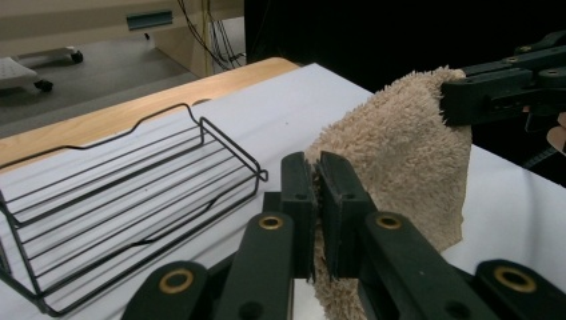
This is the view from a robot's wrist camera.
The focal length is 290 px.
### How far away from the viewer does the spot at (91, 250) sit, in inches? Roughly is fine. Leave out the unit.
10

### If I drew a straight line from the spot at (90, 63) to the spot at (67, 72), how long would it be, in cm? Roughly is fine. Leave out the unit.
14

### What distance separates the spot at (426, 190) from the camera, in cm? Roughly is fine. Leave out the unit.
16

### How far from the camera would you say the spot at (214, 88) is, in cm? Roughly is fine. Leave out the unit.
52

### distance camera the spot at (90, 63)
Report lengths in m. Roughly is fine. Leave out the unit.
1.68

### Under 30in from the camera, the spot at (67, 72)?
No.

